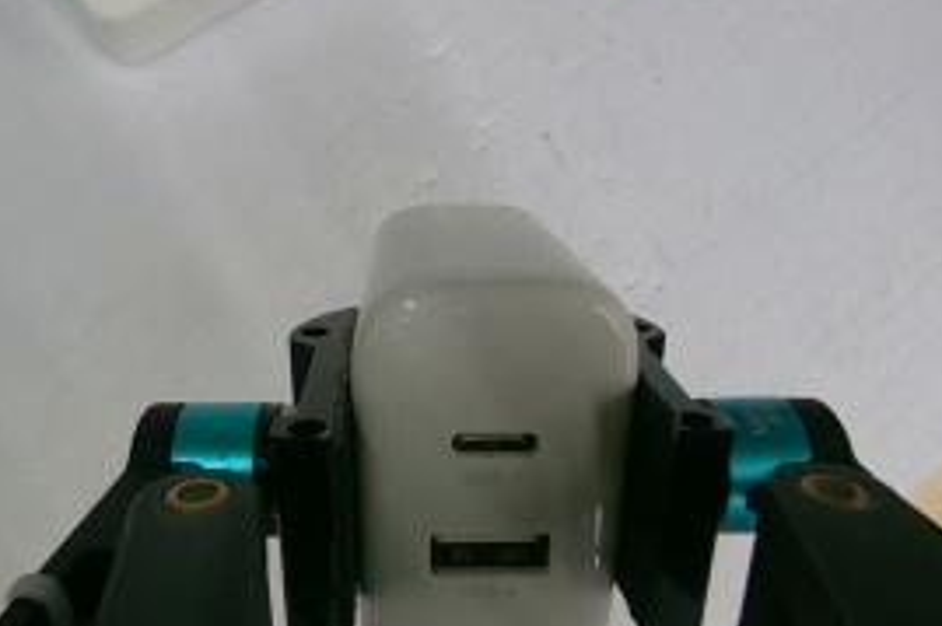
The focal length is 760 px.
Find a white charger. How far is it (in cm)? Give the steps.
Location: (495, 337)
Edges: (358, 445), (625, 445)
Apparent size = 625 - 358 = 267 px
True size ≈ 3.2 cm
Depth = focal length * true size / apparent size = 760 * 3.2 / 267 = 9.1 cm
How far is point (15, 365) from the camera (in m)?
0.225
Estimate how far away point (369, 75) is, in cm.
24.6
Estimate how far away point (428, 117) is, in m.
0.249
